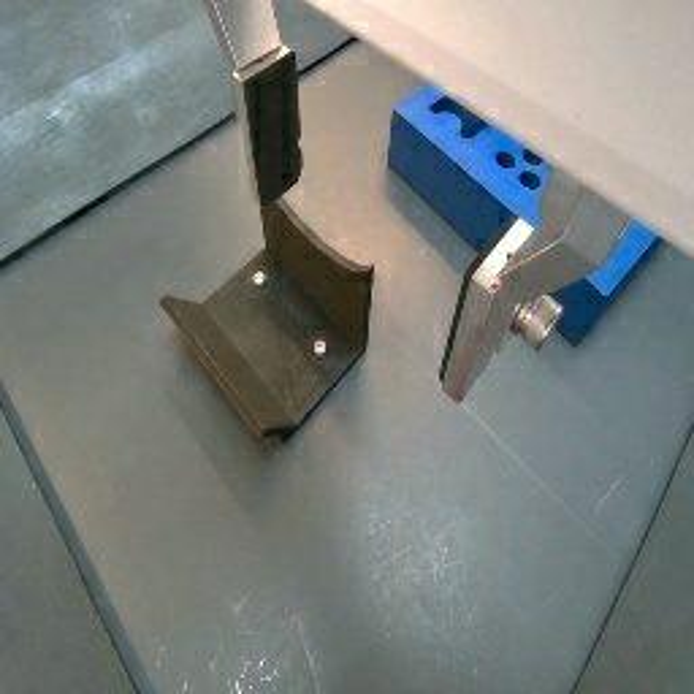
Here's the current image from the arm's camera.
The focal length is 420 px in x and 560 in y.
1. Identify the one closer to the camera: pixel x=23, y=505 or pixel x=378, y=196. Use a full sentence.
Of pixel x=378, y=196 and pixel x=23, y=505, the one nearer the lens is pixel x=23, y=505.
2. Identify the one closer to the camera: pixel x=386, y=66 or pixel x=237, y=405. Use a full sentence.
Of pixel x=237, y=405 and pixel x=386, y=66, the one nearer the lens is pixel x=237, y=405.
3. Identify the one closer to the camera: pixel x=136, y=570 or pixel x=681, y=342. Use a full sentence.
Of pixel x=681, y=342 and pixel x=136, y=570, the one nearer the lens is pixel x=136, y=570.
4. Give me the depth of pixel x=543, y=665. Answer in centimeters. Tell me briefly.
Pixel x=543, y=665 appears at a camera distance of 24.9cm.
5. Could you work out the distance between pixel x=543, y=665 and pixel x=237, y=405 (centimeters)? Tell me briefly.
The distance from pixel x=543, y=665 to pixel x=237, y=405 is 22.3cm.
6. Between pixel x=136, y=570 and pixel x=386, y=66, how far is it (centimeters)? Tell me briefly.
The 3D distance between pixel x=386, y=66 and pixel x=136, y=570 comes to 49.5cm.
